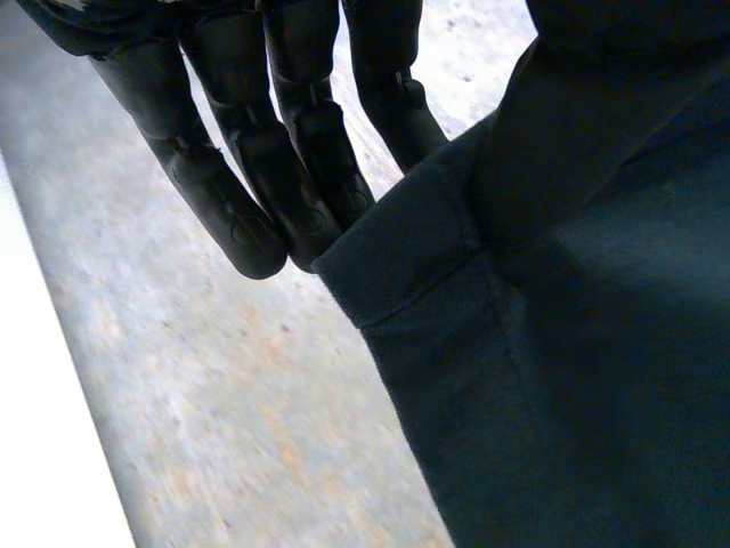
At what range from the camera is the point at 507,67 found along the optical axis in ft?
2.548

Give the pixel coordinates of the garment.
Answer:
(572,344)

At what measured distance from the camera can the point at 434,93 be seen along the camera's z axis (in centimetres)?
79.1
